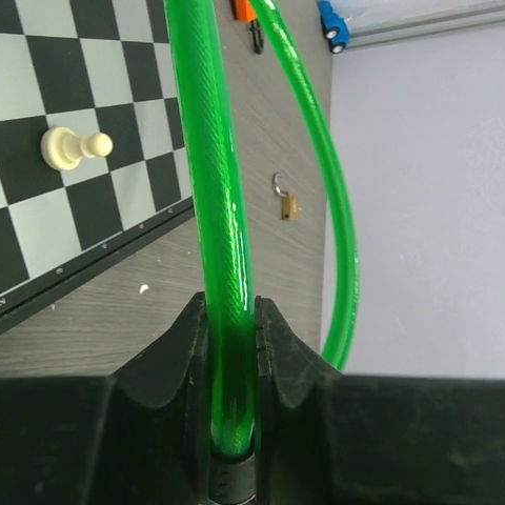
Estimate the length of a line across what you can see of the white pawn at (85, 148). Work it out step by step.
Real span ≈ 3.4 cm
Edge pixels: (41, 148), (112, 148)
Span in the image = 112 - 41 = 71 px
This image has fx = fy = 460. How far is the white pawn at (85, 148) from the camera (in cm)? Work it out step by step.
Distance = focal length × real span / span in the image = 460 × 3.4 / 71 = 22.0 cm
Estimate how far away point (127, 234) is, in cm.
27.6
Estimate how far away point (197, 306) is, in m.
0.13
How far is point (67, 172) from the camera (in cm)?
23.1
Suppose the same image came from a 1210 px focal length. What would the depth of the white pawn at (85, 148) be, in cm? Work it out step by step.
Distance = focal length × real span / span in the image = 1210 × 3.4 / 71 = 57.9 cm
